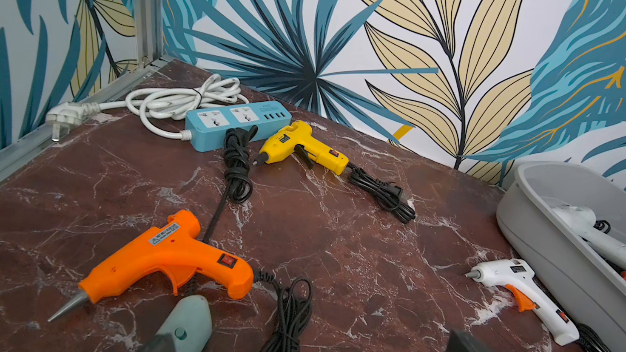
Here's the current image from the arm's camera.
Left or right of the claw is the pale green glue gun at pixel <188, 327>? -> left
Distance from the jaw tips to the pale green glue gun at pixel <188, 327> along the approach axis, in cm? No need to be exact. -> 9 cm
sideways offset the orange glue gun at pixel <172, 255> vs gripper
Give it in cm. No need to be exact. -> left: 12 cm
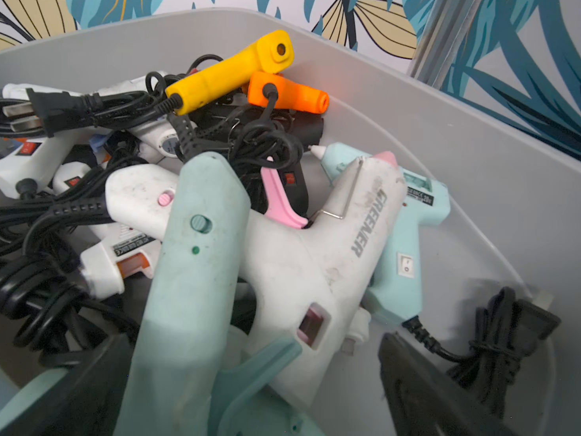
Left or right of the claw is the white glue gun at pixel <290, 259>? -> right
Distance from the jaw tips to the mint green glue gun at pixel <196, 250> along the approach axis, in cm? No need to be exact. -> 2 cm
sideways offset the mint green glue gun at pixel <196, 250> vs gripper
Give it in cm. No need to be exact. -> left: 2 cm
